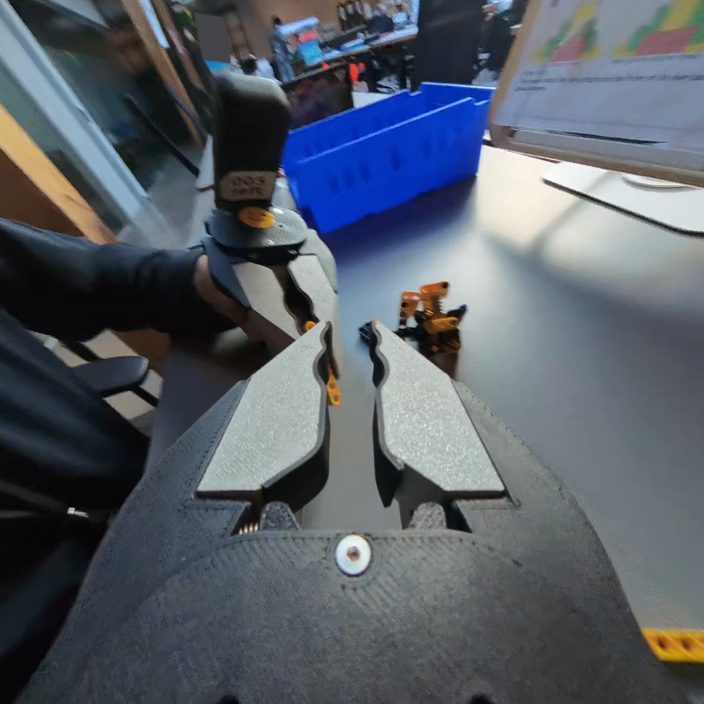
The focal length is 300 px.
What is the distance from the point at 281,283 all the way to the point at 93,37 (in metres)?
7.09

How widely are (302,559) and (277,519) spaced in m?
0.01

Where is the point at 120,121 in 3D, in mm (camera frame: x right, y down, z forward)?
(-3522, -3499, 4492)

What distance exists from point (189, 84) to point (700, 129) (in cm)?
585.5

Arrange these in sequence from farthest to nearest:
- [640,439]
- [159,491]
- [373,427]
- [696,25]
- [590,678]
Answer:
[696,25], [640,439], [373,427], [159,491], [590,678]

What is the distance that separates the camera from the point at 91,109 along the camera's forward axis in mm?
3981

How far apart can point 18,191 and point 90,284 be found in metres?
0.75

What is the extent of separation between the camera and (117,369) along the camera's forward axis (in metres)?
0.51

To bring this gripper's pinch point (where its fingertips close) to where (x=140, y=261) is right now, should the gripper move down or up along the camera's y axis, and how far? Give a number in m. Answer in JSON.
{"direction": "up", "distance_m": 0.090}

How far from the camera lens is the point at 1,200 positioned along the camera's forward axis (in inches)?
29.32

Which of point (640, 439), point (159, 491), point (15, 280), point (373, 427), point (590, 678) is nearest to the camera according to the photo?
point (590, 678)

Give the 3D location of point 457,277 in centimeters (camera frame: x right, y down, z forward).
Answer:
(11.1, -7.9, 31.2)

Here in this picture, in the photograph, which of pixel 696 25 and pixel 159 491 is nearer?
pixel 159 491

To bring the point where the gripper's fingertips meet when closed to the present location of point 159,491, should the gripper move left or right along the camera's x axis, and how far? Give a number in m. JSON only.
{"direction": "left", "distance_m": 0.041}

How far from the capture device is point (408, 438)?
2.98 inches

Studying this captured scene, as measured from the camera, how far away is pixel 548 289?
0.882 ft

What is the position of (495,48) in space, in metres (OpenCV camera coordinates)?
(1.723, -3.637, 3.545)

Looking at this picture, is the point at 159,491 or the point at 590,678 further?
the point at 159,491

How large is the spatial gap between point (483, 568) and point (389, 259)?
352 mm

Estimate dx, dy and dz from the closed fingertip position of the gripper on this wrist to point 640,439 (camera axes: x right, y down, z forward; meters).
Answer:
(0.168, 0.065, 0.019)

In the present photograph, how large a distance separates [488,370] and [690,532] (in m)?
0.13

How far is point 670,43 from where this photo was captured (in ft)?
0.76

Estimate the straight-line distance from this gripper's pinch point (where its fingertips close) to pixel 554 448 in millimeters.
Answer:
146

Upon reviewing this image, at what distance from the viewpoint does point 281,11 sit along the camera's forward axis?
4.89m

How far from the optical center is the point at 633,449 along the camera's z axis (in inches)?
6.67

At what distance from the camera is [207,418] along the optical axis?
0.08m
